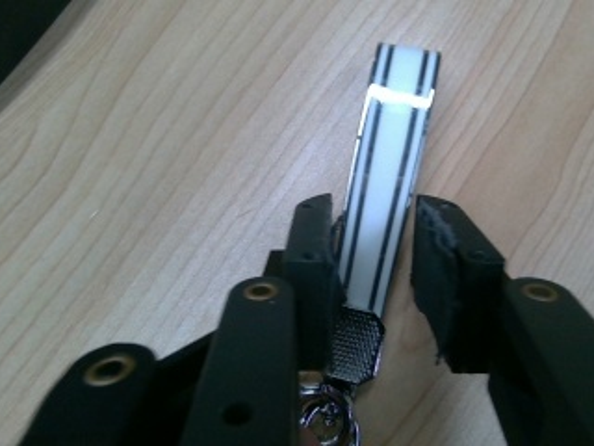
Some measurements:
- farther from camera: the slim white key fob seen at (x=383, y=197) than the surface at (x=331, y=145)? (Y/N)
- N
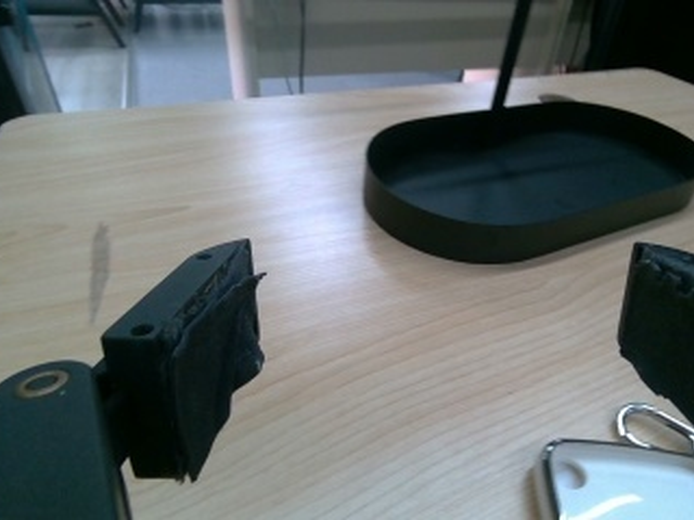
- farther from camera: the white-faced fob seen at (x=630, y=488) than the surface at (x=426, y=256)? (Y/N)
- N
